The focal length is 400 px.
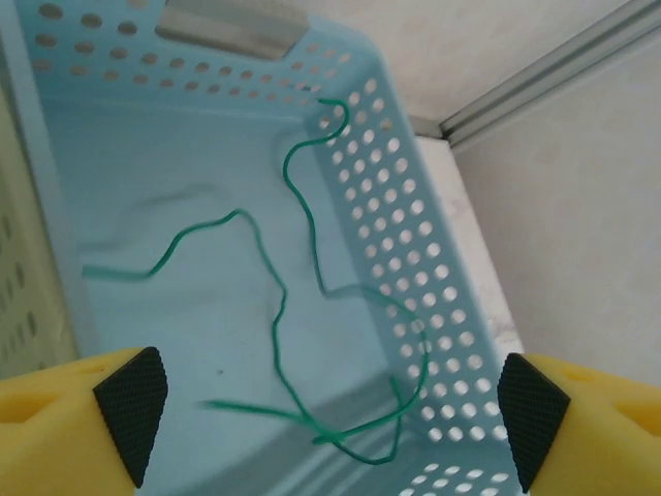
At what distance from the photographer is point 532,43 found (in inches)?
15.59

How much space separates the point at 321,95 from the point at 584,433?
0.871ft

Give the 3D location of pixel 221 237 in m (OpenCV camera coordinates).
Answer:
(-0.063, -0.006, 0.237)

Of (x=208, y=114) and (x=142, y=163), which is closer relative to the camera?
(x=142, y=163)

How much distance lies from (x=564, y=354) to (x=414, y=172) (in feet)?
1.165

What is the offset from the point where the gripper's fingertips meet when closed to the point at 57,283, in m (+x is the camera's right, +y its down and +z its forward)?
(-0.075, -0.020, 0.013)

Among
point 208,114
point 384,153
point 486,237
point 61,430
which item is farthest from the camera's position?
point 486,237

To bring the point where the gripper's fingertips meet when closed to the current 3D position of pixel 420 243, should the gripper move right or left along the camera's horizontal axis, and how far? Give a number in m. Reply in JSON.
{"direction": "right", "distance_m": 0.059}

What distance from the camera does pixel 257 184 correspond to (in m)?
0.267

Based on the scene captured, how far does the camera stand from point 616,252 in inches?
16.84

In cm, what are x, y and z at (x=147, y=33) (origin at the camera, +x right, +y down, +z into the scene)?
(-8.3, -9.8, 18.2)

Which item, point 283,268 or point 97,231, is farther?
point 283,268

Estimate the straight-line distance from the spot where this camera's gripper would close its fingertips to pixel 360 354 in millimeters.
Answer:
190

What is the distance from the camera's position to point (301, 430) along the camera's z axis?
231 millimetres

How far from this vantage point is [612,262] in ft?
1.414

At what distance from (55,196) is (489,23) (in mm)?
356

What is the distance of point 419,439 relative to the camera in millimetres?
280

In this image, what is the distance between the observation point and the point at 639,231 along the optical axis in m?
0.412

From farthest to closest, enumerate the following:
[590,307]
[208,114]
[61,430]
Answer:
[590,307] > [208,114] > [61,430]

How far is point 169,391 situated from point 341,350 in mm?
114

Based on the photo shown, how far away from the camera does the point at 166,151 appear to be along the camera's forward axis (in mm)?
229

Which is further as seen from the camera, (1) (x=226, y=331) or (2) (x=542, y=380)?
(1) (x=226, y=331)

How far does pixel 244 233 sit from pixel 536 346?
0.414 metres

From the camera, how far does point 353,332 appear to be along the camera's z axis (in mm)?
281

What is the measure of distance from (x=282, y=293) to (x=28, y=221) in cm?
15.7

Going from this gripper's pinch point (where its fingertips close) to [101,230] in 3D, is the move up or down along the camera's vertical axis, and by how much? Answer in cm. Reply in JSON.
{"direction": "up", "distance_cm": 3.8}

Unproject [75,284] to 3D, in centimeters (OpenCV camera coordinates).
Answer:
(-7.0, 1.0, 11.0)
